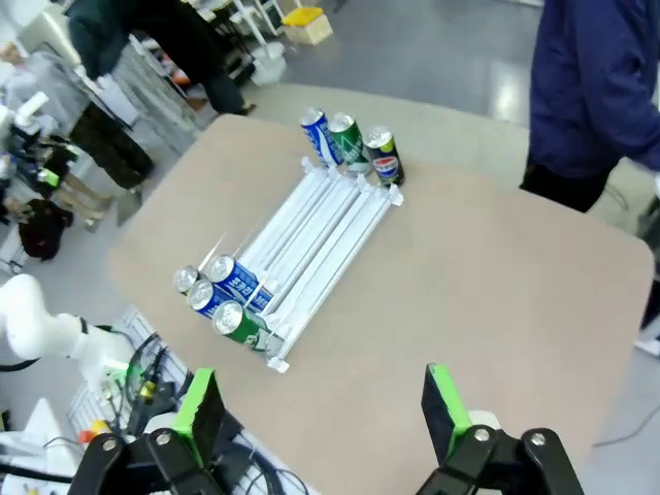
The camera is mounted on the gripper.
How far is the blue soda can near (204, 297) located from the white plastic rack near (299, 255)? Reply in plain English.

I'd say 8.2 inches.

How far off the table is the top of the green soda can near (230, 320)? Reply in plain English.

Its top is 5.6 inches up.

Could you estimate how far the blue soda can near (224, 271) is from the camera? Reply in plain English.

Approximately 22.2 inches.

